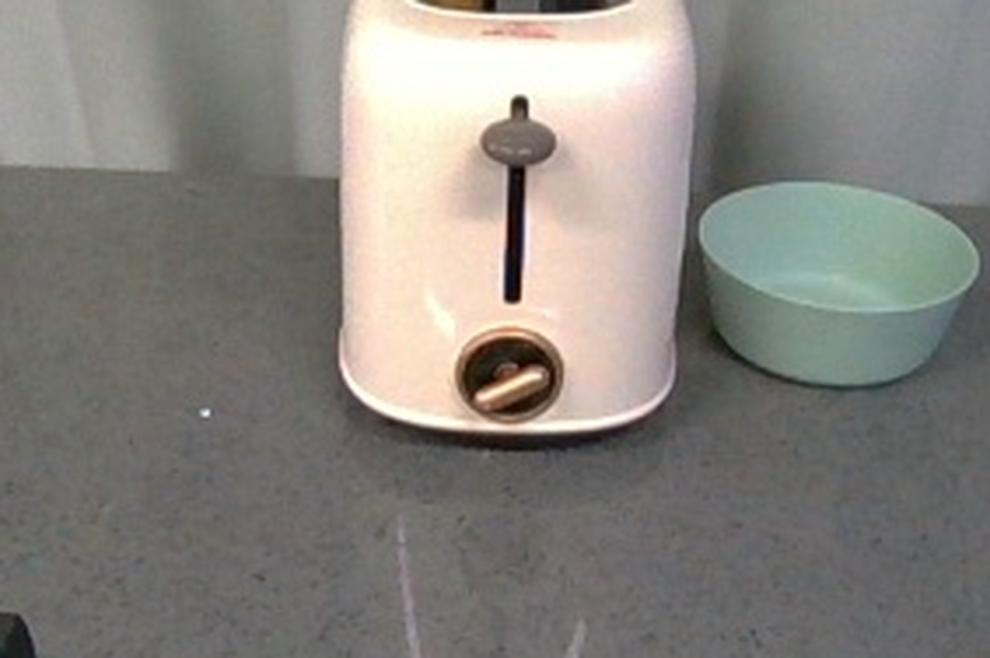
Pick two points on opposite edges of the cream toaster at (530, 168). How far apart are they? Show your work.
True size ≈ 12.2 cm
Edge pixels: (341, 168), (687, 168)
Apparent size = 687 - 341 = 346 px
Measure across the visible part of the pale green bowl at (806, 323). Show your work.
True size ≈ 11.6 cm
Edge pixels: (708, 283), (970, 283)
Apparent size = 970 - 708 = 262 px
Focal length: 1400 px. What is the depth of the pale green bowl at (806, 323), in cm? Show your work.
Distance from the camera = focal length * true size / apparent size = 1400 * 11.6 / 262 = 62.0 cm
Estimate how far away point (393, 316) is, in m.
0.514
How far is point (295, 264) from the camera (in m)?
0.689
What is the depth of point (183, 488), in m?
0.527
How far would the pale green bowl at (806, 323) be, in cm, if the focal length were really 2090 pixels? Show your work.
Distance from the camera = focal length * true size / apparent size = 2090 * 11.6 / 262 = 92.5 cm
